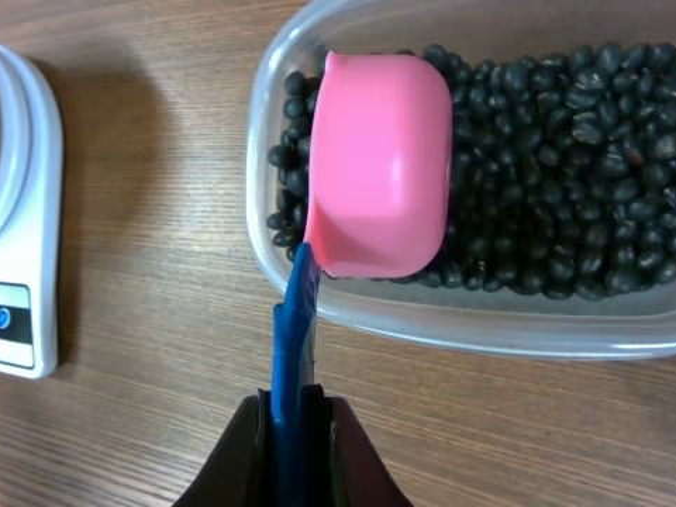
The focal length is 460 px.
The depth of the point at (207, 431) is 25.2 centimeters.
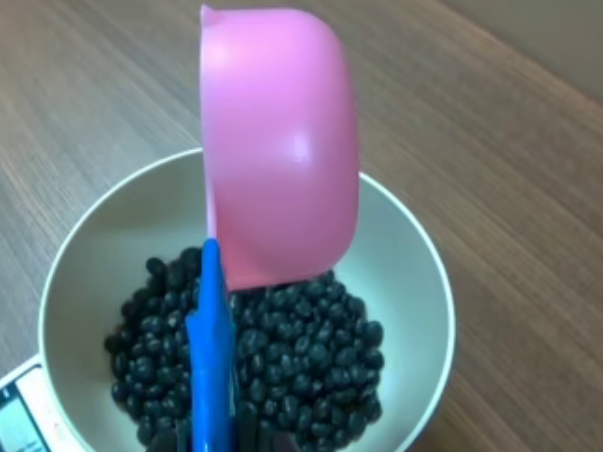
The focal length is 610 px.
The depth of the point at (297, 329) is 28.9 centimeters.
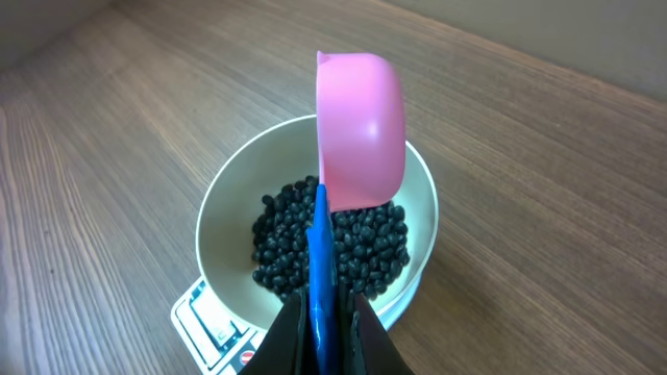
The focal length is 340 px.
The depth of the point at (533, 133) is 33.4 centimeters.
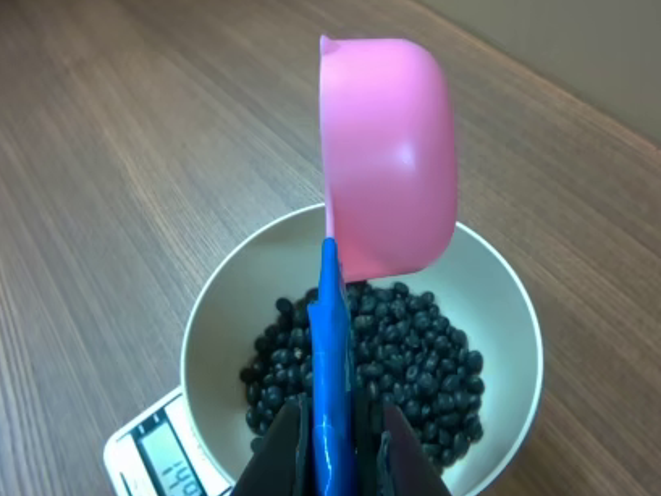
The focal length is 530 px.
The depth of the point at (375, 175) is 11.3 centimeters.
